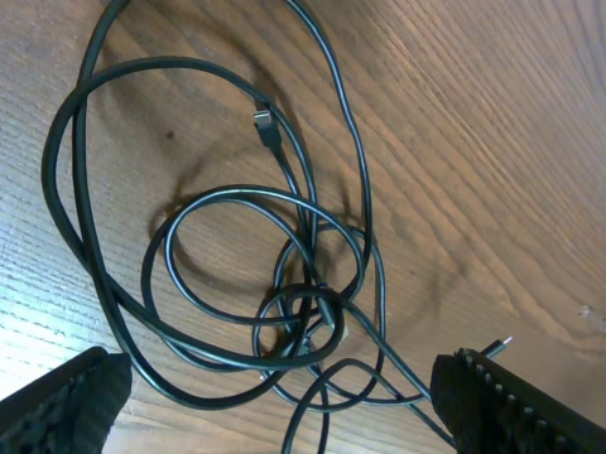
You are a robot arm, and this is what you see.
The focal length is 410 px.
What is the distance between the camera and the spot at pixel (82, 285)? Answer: 20.3 centimeters
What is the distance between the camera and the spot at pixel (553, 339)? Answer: 45.2 centimeters
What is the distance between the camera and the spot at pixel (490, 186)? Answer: 32.8 centimeters
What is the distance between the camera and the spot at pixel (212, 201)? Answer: 21.7 centimeters
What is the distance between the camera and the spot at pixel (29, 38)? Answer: 16.4 centimeters
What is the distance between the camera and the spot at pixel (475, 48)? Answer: 27.9 centimeters
